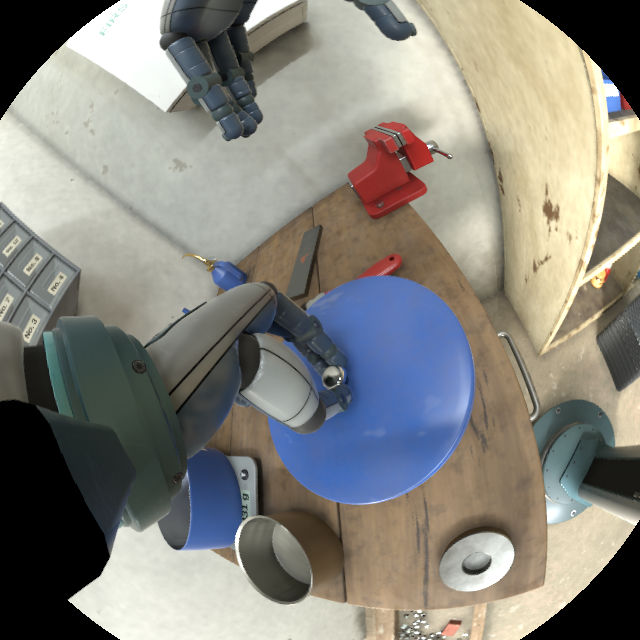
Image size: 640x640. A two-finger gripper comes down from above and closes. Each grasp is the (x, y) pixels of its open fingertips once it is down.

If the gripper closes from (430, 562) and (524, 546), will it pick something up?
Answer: Yes

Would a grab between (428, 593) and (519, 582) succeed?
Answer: No

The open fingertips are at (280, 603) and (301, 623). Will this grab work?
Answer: No

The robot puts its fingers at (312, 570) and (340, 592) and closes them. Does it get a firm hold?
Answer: Yes

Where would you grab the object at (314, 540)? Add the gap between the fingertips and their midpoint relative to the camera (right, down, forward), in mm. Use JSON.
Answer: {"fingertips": [[302, 576], [338, 600]], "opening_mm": 51, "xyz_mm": [-1, 282, 115]}

